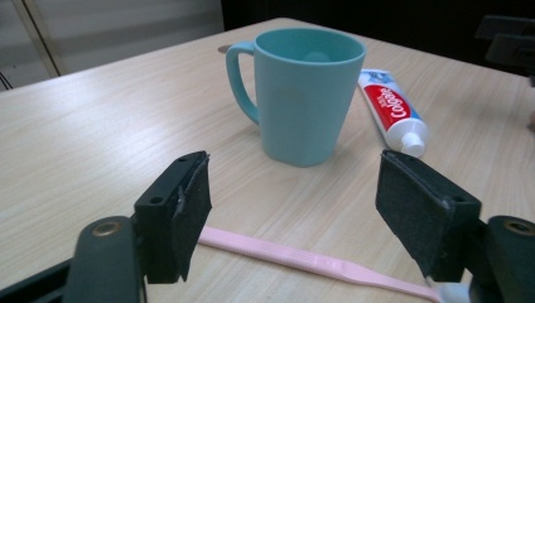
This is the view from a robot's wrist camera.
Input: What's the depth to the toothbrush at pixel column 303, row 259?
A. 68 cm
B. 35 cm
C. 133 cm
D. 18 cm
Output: D.
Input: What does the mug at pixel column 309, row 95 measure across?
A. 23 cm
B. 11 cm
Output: B.
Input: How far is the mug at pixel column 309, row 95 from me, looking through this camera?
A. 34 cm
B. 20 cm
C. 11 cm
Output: B.
